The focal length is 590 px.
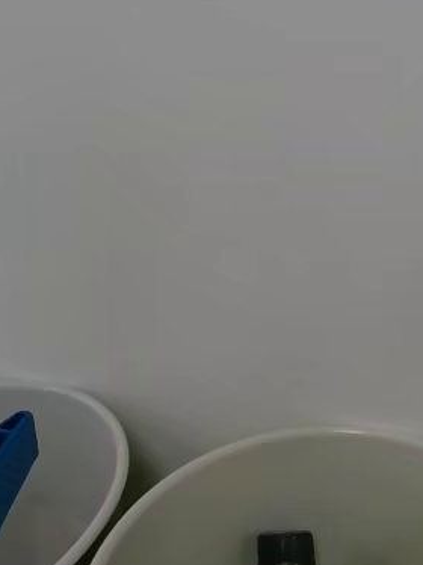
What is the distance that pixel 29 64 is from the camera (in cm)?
31.2

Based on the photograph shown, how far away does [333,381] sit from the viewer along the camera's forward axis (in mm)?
308

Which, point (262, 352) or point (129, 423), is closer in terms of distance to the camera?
point (262, 352)

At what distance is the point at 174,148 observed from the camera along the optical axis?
0.974 ft

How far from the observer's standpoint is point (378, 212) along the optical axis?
0.892 ft

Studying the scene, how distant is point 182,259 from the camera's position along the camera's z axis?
12.32 inches

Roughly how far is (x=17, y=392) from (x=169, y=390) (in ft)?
0.321

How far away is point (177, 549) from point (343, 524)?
3.31 inches

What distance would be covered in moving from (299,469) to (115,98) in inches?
8.23

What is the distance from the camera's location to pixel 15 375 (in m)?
0.389

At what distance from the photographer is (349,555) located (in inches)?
11.78

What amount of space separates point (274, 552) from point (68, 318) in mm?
172

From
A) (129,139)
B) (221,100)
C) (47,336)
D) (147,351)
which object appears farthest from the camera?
(47,336)

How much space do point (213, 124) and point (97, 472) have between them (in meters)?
0.191

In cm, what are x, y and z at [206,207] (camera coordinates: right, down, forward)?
(-0.2, -3.8, 30.0)

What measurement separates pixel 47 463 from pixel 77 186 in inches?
6.40

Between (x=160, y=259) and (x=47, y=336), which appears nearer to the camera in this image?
(x=160, y=259)

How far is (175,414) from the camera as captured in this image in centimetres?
35.2

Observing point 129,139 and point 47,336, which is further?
point 47,336

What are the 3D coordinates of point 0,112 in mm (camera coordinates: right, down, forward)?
(-114, -93, 326)

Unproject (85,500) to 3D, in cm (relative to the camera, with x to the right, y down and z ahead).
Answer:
(-6.7, 11.7, 33.1)

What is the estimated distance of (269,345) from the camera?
31.2 cm

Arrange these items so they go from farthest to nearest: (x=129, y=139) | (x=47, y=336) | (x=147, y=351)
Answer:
(x=47, y=336) → (x=147, y=351) → (x=129, y=139)
